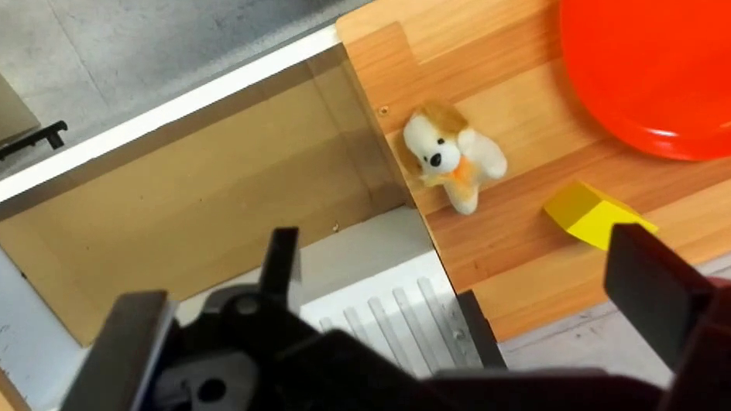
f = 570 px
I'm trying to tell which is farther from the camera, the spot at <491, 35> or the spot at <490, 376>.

the spot at <491, 35>

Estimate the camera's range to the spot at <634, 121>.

around 13.2 in

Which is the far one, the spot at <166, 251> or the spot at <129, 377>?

the spot at <166, 251>

